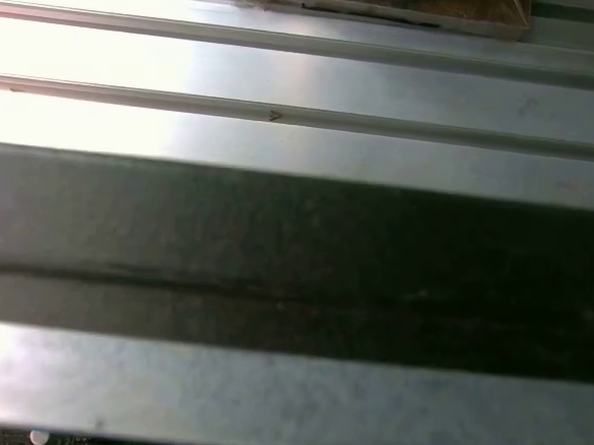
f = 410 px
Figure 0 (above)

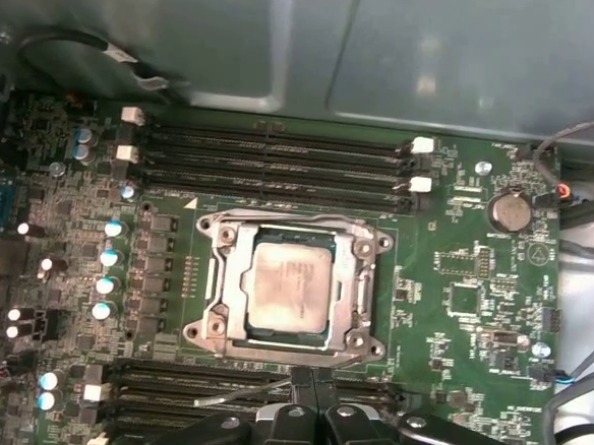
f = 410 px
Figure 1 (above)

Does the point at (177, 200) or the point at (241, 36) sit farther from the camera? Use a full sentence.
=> Of the point at (177, 200) and the point at (241, 36), the one farther from the camera is the point at (177, 200).
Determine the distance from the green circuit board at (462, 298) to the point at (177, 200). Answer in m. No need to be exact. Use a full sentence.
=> From the green circuit board at (462, 298) to the point at (177, 200) it is 0.16 meters.
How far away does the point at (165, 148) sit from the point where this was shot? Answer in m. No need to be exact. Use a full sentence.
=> The distance from the camera to the point at (165, 148) is 0.21 meters.
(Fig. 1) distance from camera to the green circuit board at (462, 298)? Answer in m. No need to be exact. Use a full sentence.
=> The green circuit board at (462, 298) sits 0.21 meters from the camera.
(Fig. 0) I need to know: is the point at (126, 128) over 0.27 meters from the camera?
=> no
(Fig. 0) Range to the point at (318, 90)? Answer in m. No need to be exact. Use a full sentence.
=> The point at (318, 90) lies at roughly 0.21 meters from the camera.
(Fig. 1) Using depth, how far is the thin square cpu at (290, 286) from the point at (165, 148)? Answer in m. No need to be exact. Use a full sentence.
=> distance from the thin square cpu at (290, 286) to the point at (165, 148) is roughly 0.10 meters
